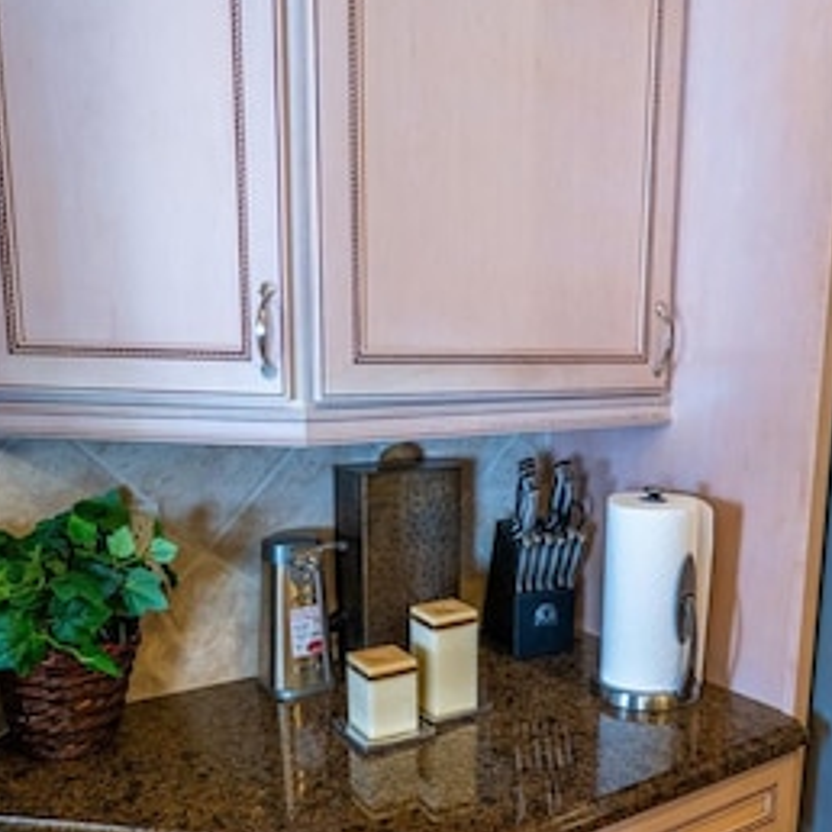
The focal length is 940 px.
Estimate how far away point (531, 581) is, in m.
1.647
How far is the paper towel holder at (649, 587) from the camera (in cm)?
142.2
